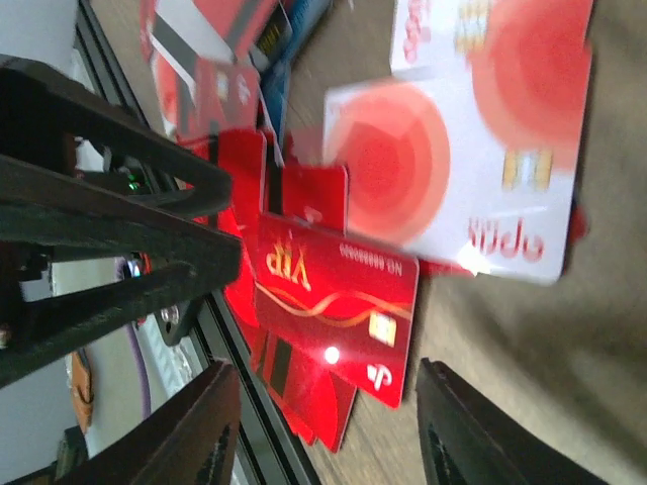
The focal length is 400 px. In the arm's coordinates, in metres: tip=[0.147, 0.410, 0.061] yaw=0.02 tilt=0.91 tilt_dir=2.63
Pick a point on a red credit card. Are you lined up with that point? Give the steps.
Red credit card: at (306, 391)
Where the gripper would land if lowered straight down: (430, 349)
Offset right in the picture ≈ -0.060 m
Offset up in the picture ≈ -0.032 m
Picture right, in the arm's axes = (cos(yaw), sin(yaw)) = (cos(0.02), sin(0.02)) = (1.000, 0.020)
Picture up, in the arm's axes = (-sin(yaw), cos(yaw)) = (-0.020, 1.000)
Move = offset right × picture right + offset up × picture up = -0.060 × (1.000, 0.020) + (-0.032) × (-0.020, 1.000) = (-0.059, -0.033) m
New position = tip + move = (0.147, 0.410) + (-0.059, -0.033) = (0.088, 0.377) m
Length of the move = √((-0.059)² + (-0.033)²) = 0.068 m
Lined up (within 0.02 m)? 0.068 ≥ 0.02, so no
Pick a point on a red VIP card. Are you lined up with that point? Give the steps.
Red VIP card: at (336, 295)
Where the gripper would land if lowered straight down: (430, 349)
Offset right in the picture ≈ -0.037 m
Offset up in the picture ≈ 0.014 m
Picture right, in the arm's axes = (cos(yaw), sin(yaw)) = (cos(0.02), sin(0.02)) = (1.000, 0.020)
Picture up, in the arm's axes = (-sin(yaw), cos(yaw)) = (-0.020, 1.000)
Move = offset right × picture right + offset up × picture up = -0.037 × (1.000, 0.020) + 0.014 × (-0.020, 1.000) = (-0.037, 0.013) m
New position = tip + move = (0.147, 0.410) + (-0.037, 0.013) = (0.110, 0.423) m
Length of the move = √((-0.037)² + 0.013²) = 0.039 m
Lined up (within 0.02 m)? 0.039 ≥ 0.02, so no
